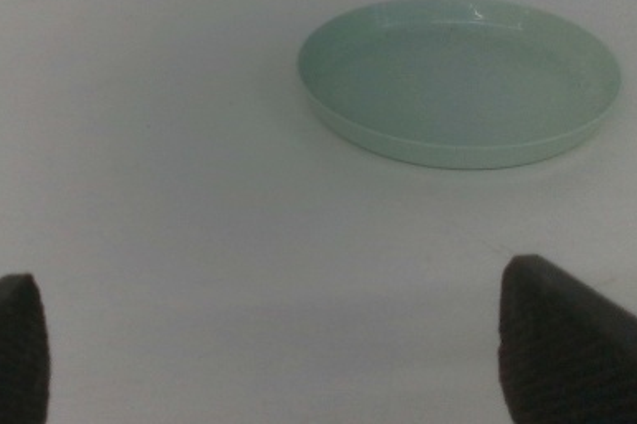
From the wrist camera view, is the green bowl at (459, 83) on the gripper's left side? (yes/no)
no

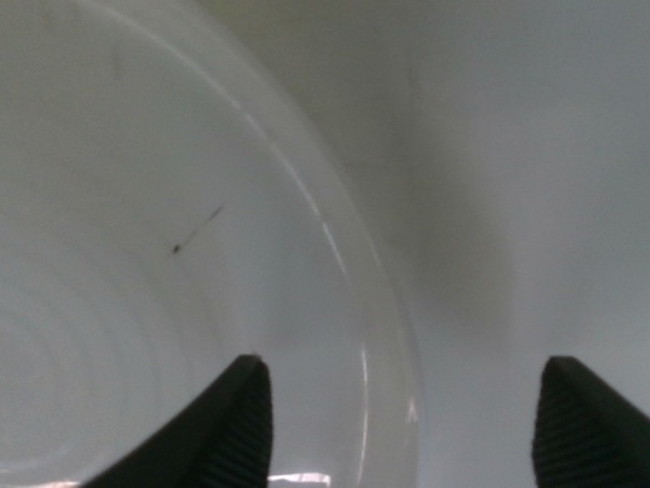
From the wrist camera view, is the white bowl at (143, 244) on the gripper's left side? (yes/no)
yes

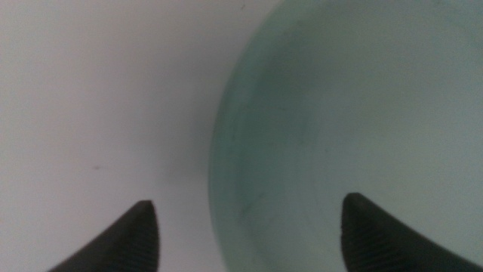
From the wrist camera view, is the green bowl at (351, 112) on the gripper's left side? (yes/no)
no

